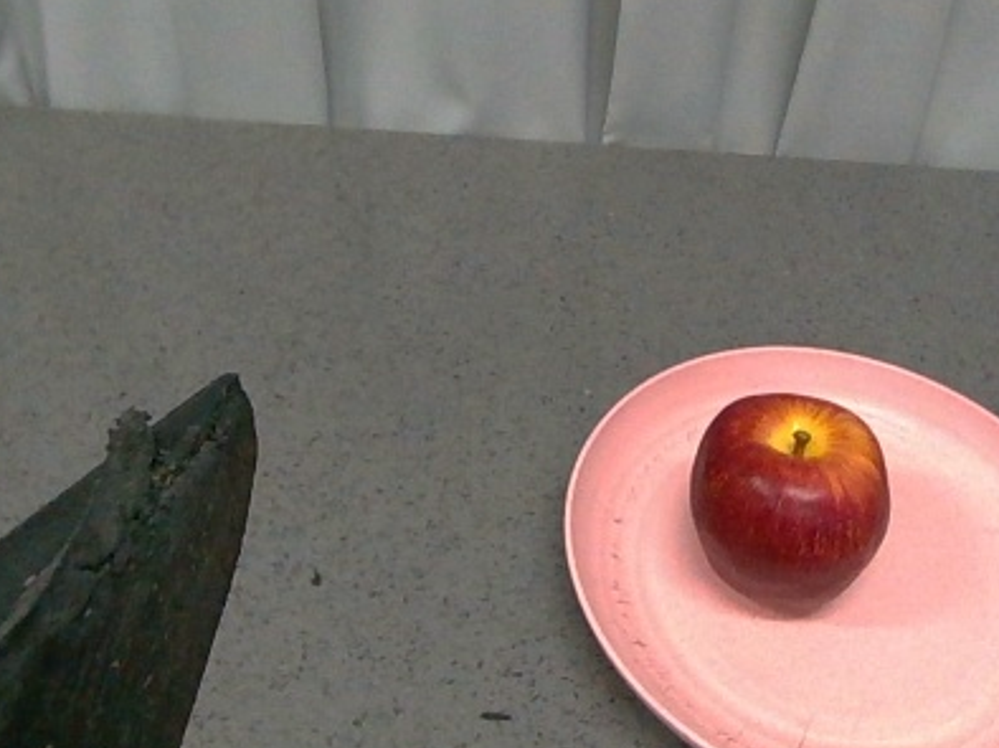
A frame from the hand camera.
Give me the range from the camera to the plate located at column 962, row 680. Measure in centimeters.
Roughly 38.7cm.
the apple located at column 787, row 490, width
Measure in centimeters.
Roughly 7.5cm.
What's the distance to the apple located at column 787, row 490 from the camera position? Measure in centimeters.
Roughly 37.4cm.
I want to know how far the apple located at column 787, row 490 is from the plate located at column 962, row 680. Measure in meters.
Roughly 0.105m.
